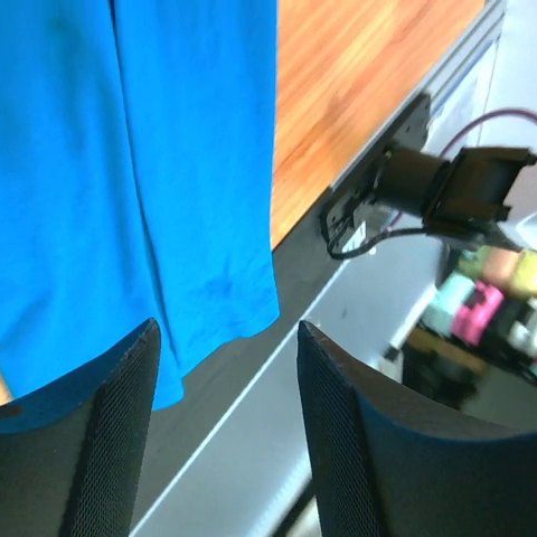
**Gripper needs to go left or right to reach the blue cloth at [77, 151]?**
Left.

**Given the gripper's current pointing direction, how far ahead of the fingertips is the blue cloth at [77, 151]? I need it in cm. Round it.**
9 centimetres.

